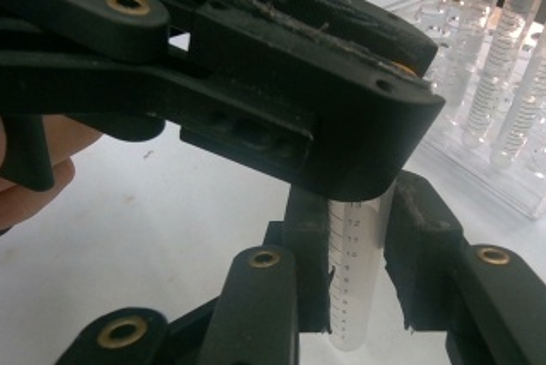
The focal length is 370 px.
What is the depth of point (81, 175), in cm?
24.3
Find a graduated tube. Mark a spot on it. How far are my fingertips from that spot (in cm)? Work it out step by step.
Where the fingertips would meet: at (359, 227), depth: about 11.2 cm
Graduated tube: at (512, 29), depth: about 18.9 cm
Ahead = object depth - fingertip depth = 18.9 - 11.2 = 7.7 cm
Right of the fingertips: about 8.5 cm
Down from the fingertips: about -9.6 cm
Straight-line distance = sqrt(ahead^2 + right^2 + down^2) = sqrt(7.7^2 + 8.5^2 + (-9.6)^2) = 15.0 cm
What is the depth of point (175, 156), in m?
0.26
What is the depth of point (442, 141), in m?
0.27
